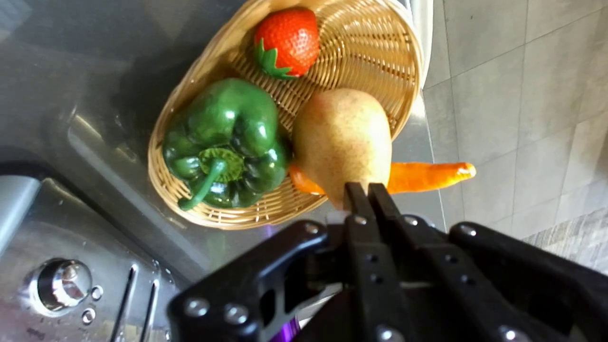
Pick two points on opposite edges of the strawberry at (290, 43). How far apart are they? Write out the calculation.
Actual size ≈ 4.4 cm
Edge pixels: (253, 43), (319, 43)
Size in pixels = 319 - 253 = 66 px
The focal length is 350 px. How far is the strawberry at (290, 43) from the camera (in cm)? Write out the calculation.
Depth = focal length · actual size / size in pixels = 350 · 4.4 / 66 = 23.3 cm
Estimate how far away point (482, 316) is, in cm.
7.5
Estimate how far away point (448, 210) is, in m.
2.06
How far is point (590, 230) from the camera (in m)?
2.67
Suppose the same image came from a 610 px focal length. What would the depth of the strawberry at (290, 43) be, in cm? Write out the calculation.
Depth = focal length · actual size / size in pixels = 610 · 4.4 / 66 = 40.7 cm
